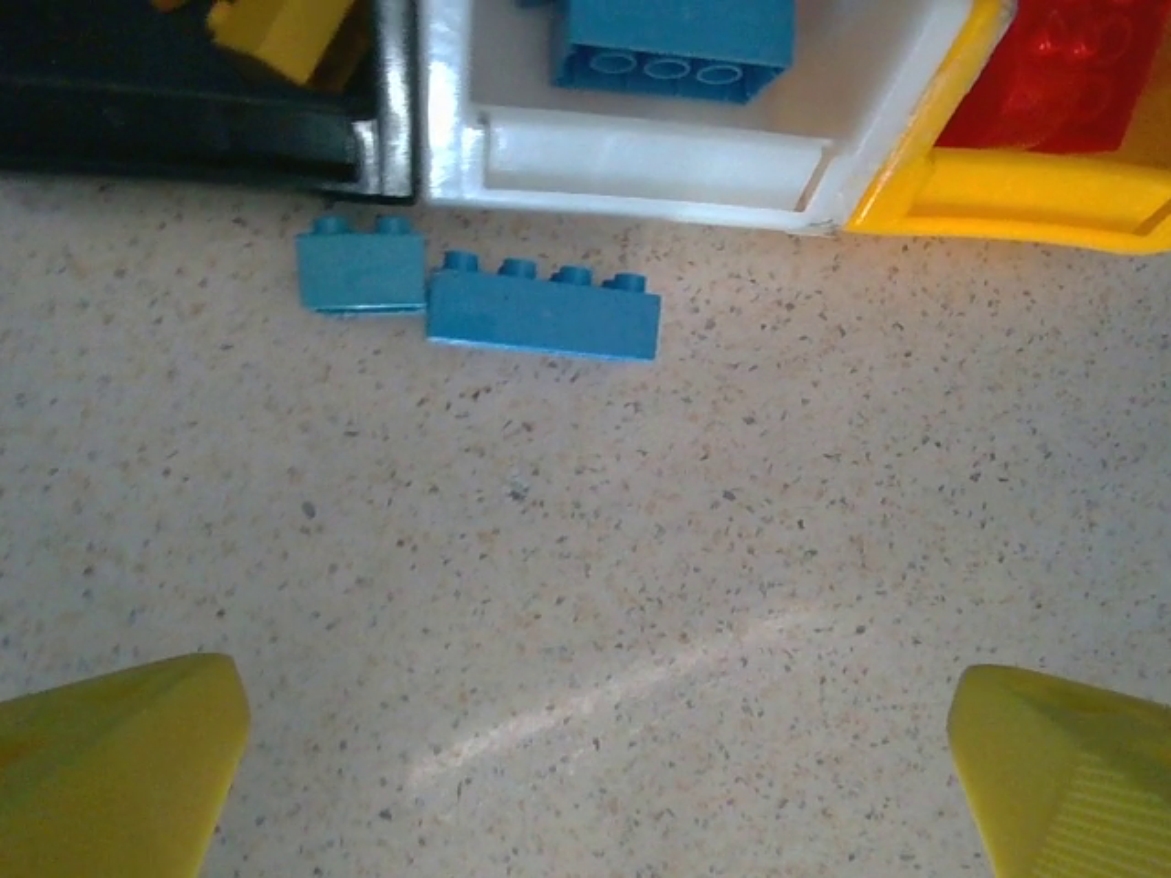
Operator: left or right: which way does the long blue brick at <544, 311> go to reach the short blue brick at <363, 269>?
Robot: left
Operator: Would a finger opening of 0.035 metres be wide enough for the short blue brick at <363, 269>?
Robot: yep
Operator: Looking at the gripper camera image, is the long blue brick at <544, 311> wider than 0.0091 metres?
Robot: yep
